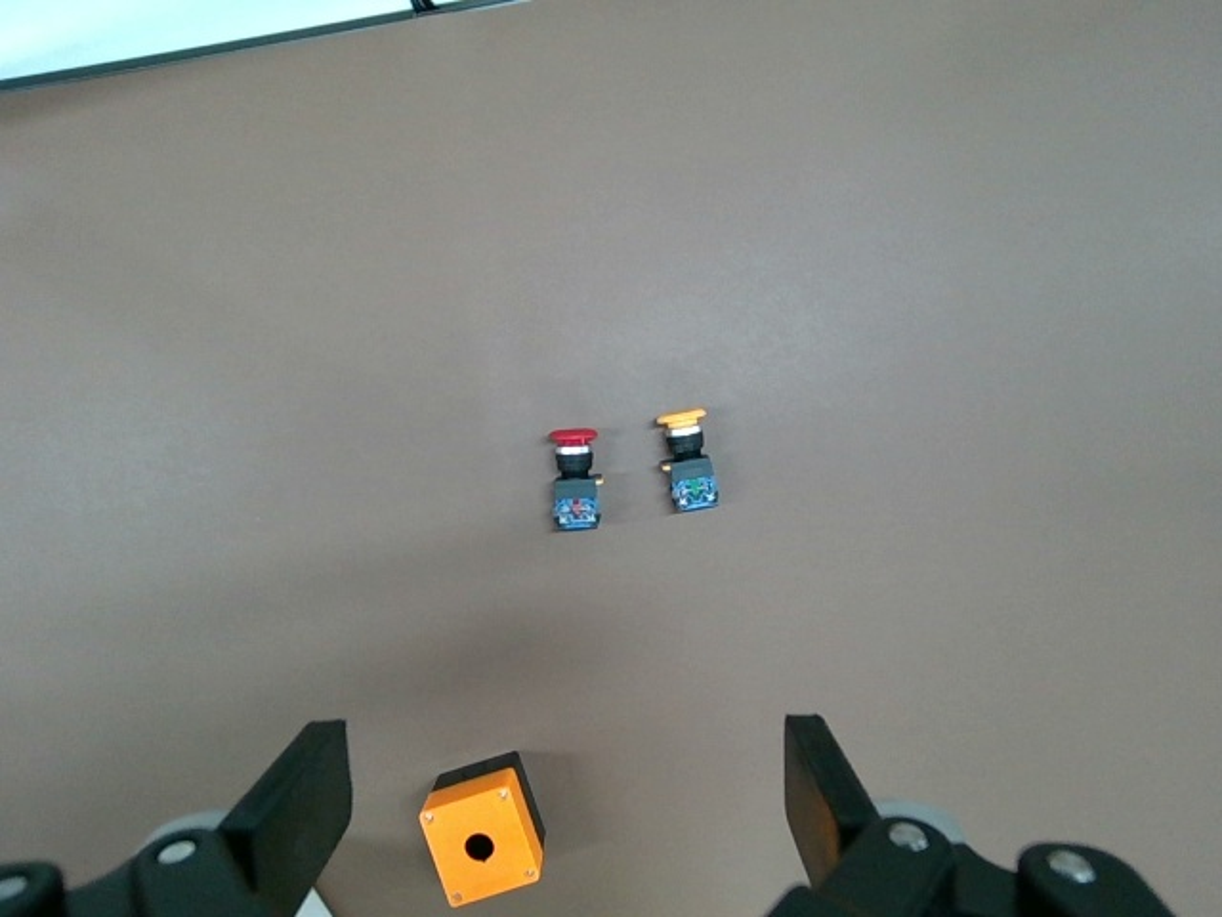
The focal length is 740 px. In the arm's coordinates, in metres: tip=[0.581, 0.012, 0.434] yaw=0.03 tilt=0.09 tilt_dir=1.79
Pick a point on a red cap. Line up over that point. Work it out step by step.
Red cap: pixel (566, 438)
Where the gripper would land: (606, 518)
Offset right in the image ≈ -0.030 m
Offset up in the image ≈ 0.065 m
Image right, in the arm's axes = (cos(yaw), sin(yaw)) = (cos(0.03), sin(0.03)) = (1.000, 0.030)
Image up, in the arm's axes = (-sin(yaw), cos(yaw)) = (-0.030, 1.000)
Move = offset right · image right + offset up · image up = -0.030 · (1.000, 0.030) + 0.065 · (-0.030, 1.000) = (-0.032, 0.064) m
Target = tip + move = (0.581, 0.012) + (-0.032, 0.064) = (0.549, 0.076) m
Length of the move = √((-0.032)² + 0.064²) = 0.072 m
Lined up to begin with (within 0.02 m)? 0.072 ≥ 0.02, so no
